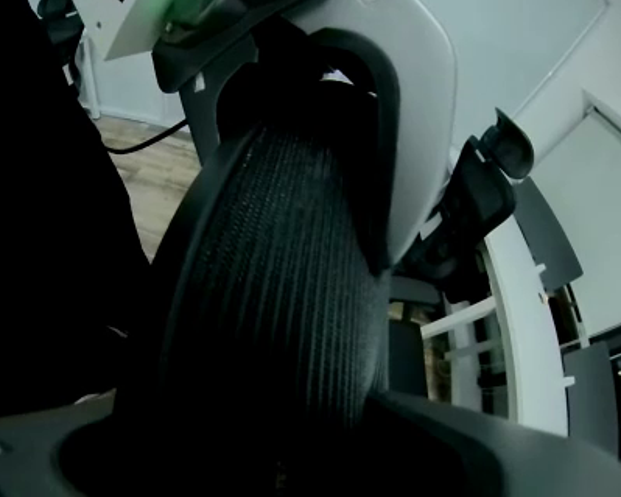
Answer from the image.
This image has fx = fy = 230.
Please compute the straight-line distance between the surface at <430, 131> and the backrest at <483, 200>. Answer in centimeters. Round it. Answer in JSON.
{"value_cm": 110}
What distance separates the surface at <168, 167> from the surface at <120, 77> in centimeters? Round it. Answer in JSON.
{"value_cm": 97}
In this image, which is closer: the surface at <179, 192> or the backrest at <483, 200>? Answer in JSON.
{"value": "backrest at <483, 200>"}
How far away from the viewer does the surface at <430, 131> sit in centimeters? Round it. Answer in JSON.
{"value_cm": 7}
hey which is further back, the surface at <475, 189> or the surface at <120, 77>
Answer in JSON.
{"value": "surface at <120, 77>"}
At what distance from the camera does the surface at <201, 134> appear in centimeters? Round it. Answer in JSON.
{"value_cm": 10}
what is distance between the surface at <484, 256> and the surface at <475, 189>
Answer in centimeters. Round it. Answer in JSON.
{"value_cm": 30}
